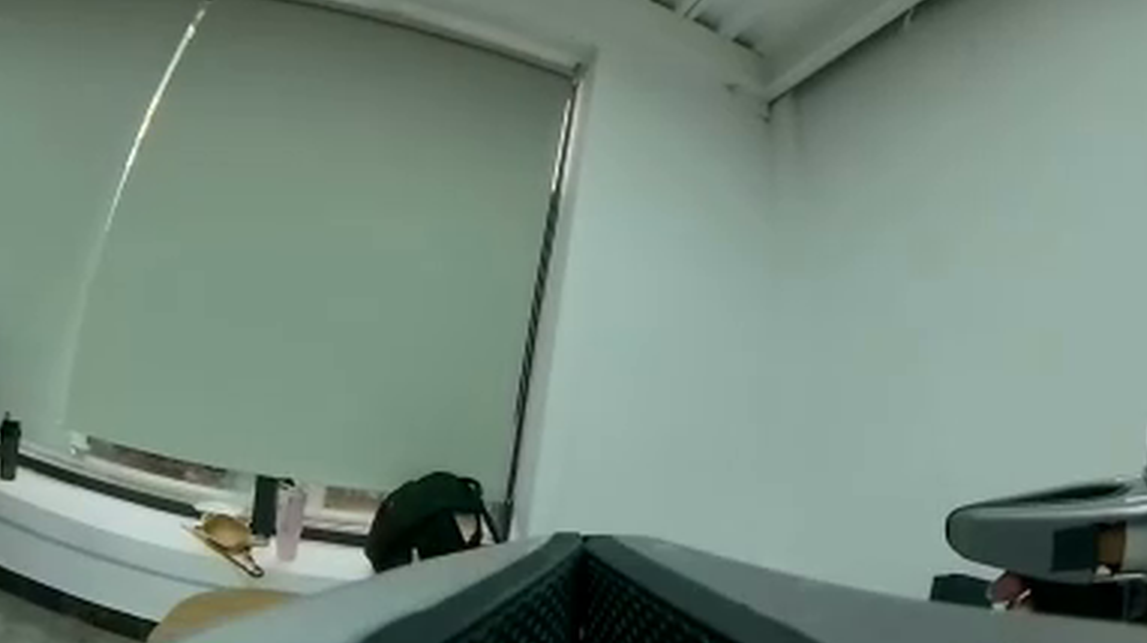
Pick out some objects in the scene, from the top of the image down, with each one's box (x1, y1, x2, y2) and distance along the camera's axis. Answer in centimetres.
black backpack: [363, 472, 501, 574], 128.1 cm
black bottle: [249, 475, 279, 538], 137.0 cm
pink bottle: [273, 481, 306, 562], 126.2 cm

